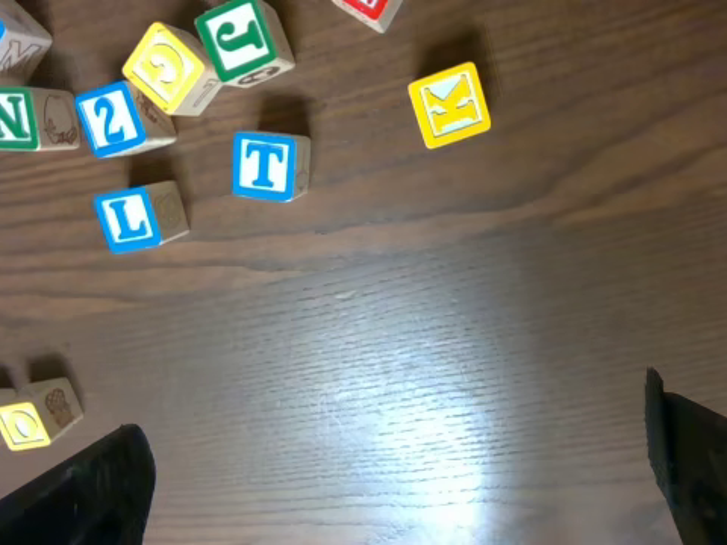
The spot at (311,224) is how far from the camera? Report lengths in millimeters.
273 millimeters

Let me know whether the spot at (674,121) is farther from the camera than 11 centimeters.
yes

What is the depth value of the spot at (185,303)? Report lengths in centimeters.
30 centimeters

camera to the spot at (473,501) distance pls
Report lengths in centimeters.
31 centimeters

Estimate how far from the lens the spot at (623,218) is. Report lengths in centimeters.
25 centimeters

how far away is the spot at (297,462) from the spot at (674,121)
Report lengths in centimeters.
29 centimeters

